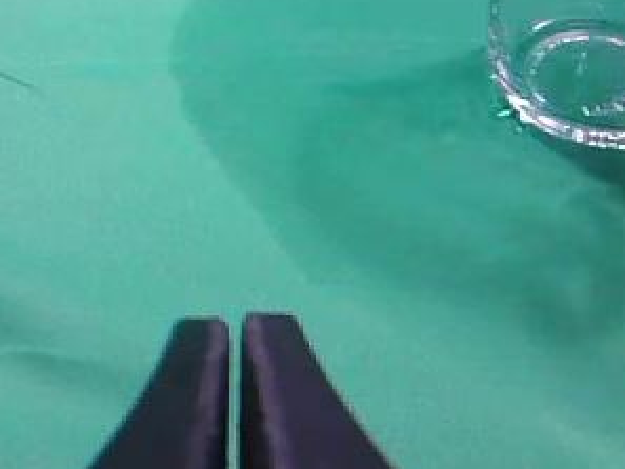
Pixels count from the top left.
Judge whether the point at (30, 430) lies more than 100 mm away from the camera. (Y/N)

Y

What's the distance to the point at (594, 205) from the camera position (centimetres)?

32.7

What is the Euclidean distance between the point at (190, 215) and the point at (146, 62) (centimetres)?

8.4

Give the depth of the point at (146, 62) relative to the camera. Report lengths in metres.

0.378

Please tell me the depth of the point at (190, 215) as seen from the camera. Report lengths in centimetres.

32.3

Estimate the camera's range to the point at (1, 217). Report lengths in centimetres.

31.9

